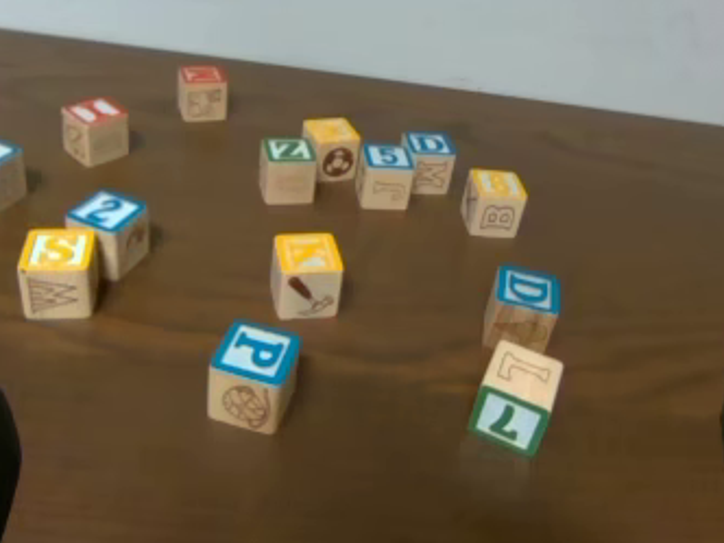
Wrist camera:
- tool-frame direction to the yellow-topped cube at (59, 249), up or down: down
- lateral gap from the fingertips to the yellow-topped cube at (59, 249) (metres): left 0.142
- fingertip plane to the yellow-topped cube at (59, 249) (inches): 8.2
